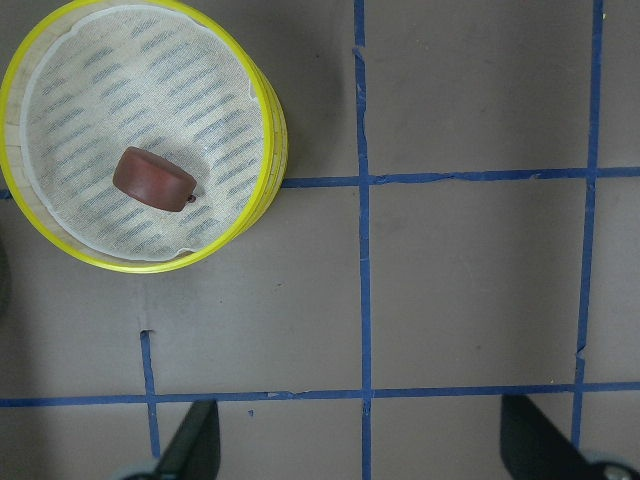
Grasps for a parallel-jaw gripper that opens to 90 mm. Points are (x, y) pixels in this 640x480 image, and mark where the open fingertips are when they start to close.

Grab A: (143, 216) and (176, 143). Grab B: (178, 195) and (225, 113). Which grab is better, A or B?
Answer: A

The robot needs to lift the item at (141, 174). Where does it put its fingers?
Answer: [[148, 210], [176, 151]]

